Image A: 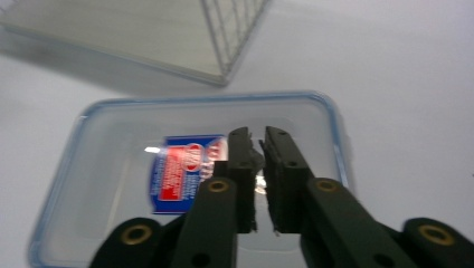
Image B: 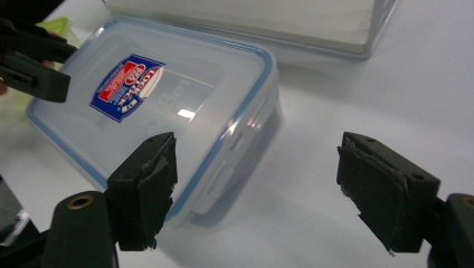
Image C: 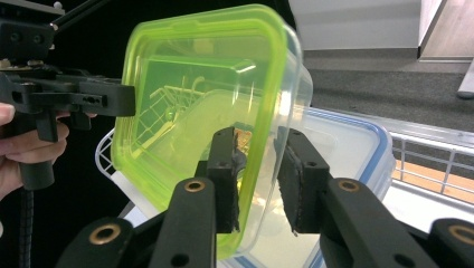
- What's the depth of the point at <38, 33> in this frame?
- About 20.7 cm
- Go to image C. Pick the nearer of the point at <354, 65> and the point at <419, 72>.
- The point at <419, 72>
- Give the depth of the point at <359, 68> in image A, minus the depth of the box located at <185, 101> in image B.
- 10.1 cm
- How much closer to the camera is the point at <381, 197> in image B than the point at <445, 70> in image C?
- 120.5 cm
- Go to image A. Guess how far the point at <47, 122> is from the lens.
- About 28.1 cm
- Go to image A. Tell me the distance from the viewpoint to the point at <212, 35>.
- About 28.4 cm
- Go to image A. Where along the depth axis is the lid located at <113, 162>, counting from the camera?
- About 24.5 cm
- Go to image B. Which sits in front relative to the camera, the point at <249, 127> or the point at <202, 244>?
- The point at <249, 127>
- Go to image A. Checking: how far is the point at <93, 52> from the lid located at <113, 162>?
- About 17.4 cm
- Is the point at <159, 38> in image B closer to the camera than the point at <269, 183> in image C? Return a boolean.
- False
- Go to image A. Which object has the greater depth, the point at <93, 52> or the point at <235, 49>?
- The point at <93, 52>
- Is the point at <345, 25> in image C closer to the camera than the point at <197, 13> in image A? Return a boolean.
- False
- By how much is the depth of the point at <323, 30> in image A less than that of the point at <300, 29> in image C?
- 147.4 cm
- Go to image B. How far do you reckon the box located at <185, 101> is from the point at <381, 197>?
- About 11.4 cm
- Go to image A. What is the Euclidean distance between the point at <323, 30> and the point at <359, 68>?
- About 6.7 cm
